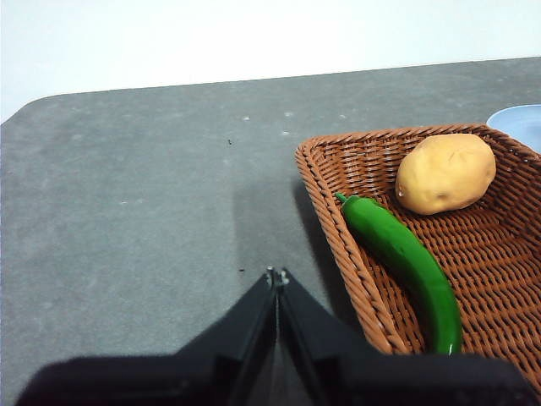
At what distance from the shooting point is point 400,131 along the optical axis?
36.5 centimetres

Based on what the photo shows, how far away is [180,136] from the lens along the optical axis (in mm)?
530

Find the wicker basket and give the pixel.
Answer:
[338,211]

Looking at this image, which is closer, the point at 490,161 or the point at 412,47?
the point at 490,161

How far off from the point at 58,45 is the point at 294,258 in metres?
0.619

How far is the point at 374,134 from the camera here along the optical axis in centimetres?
36.1

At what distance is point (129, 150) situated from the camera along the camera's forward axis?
0.495m

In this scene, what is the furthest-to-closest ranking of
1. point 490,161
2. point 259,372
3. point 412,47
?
point 412,47, point 490,161, point 259,372

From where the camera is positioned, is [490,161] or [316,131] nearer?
[490,161]

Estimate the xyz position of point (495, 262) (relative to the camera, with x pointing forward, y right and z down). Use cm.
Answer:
(28.4, 16.1, 4.4)

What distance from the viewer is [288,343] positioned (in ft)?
0.336

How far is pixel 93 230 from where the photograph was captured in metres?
0.353

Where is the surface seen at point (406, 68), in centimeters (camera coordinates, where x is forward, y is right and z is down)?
(77.8, 26.1, -27.2)

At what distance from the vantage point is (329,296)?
0.278 metres

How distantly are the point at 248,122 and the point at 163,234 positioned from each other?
27.2 cm

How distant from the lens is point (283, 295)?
0.109 metres

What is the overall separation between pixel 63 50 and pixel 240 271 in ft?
1.965

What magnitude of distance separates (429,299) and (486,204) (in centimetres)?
15.6
